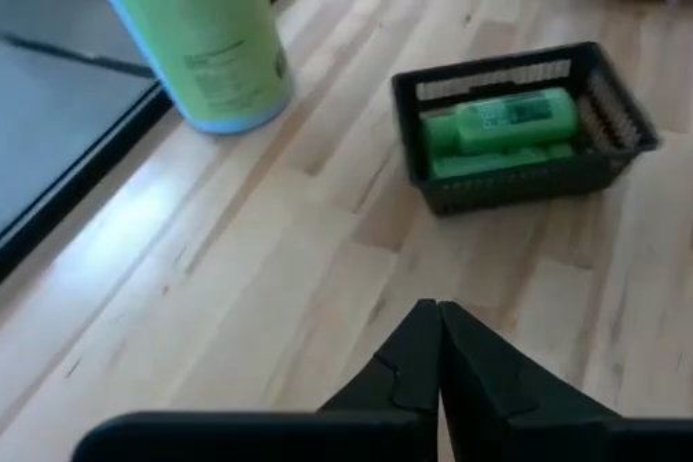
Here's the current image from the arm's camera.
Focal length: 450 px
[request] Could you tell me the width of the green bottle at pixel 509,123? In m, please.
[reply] 0.034 meters
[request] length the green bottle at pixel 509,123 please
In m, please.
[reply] 0.101 meters
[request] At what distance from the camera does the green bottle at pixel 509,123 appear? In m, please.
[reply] 0.298 meters
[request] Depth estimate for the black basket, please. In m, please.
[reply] 0.332 meters
